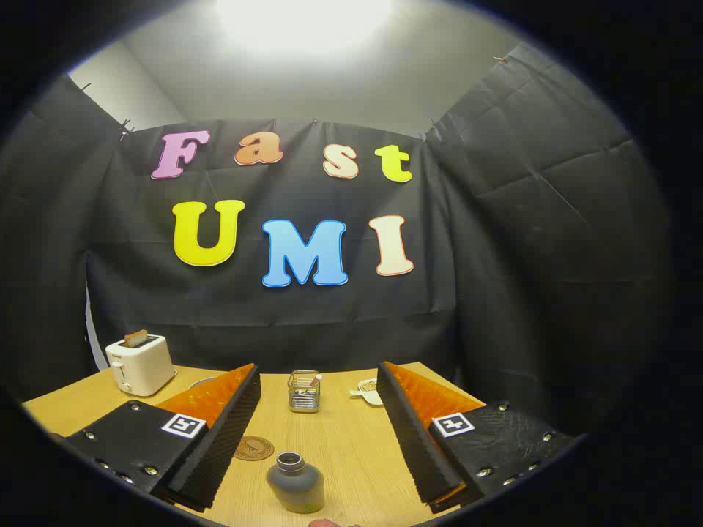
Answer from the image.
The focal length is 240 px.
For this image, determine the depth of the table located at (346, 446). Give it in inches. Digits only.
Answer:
12.6
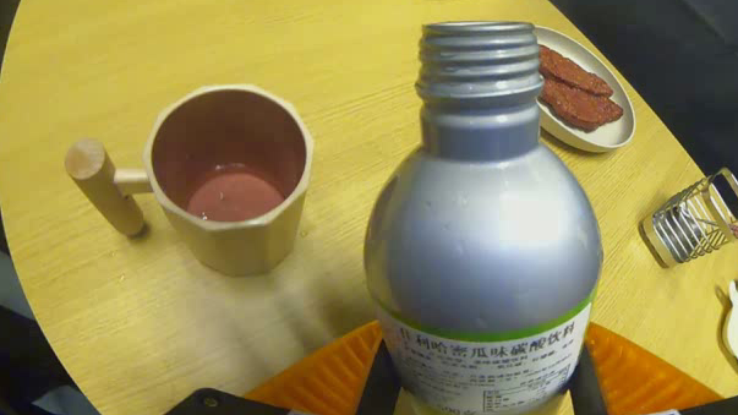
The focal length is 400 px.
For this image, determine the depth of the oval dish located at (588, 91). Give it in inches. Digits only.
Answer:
15.9
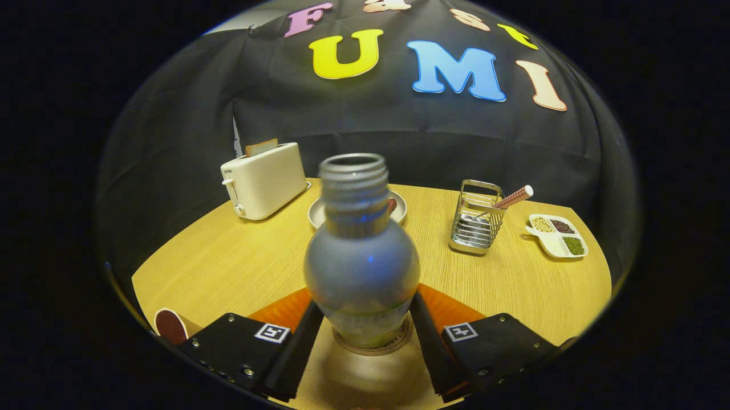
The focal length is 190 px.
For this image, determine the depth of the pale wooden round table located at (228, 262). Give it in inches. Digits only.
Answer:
10.9
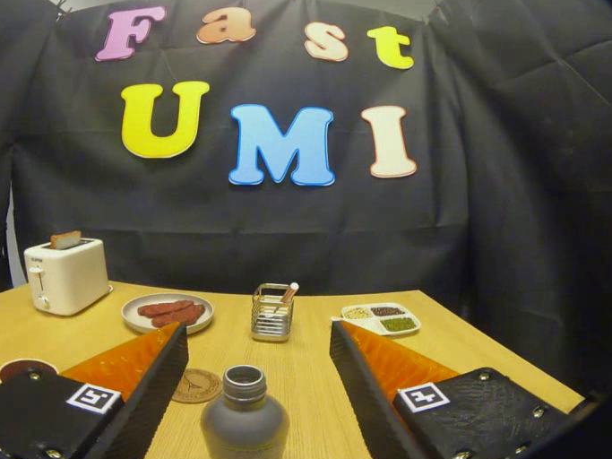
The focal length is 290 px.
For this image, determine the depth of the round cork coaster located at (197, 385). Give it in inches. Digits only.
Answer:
12.9
